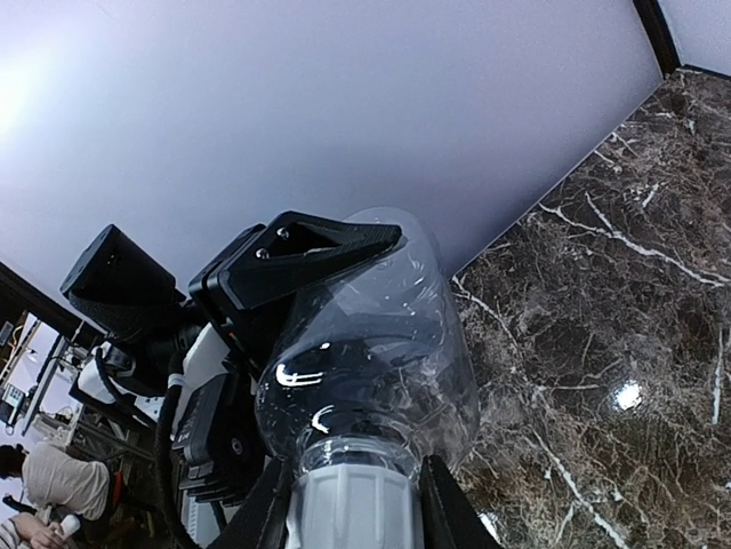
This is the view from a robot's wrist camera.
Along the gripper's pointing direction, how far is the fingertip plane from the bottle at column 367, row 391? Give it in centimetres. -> ~1.9 centimetres.
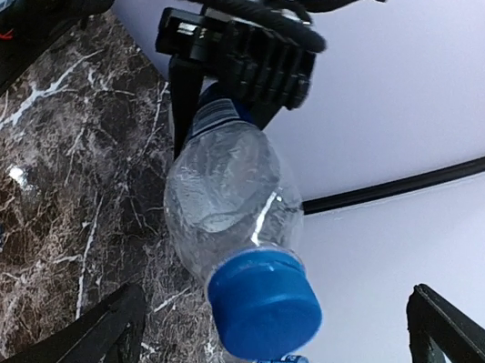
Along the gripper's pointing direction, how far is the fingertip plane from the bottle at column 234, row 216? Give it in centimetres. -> ~1.7 centimetres.
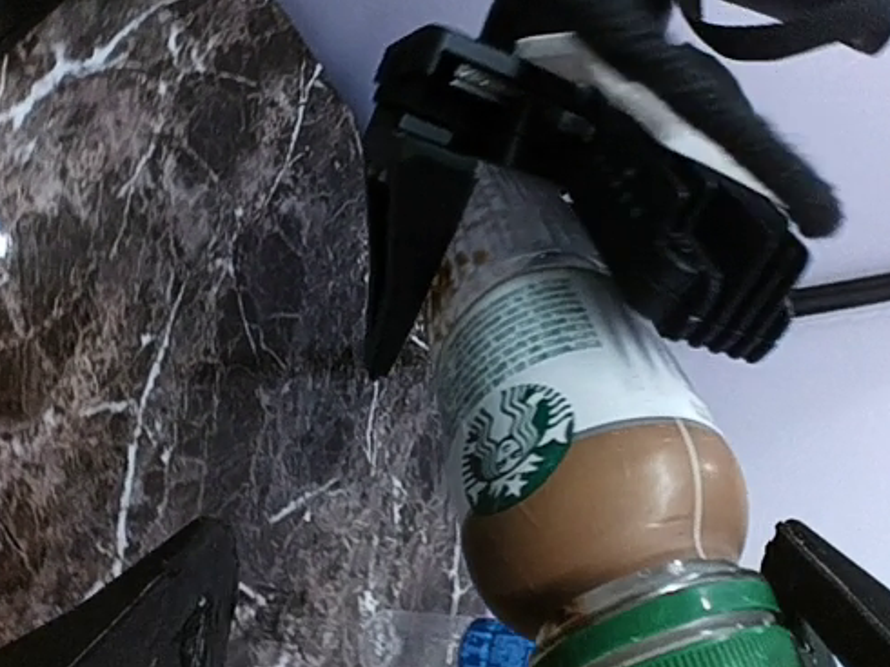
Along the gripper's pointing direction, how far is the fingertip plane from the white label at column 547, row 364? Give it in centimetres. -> ~2.3 centimetres.
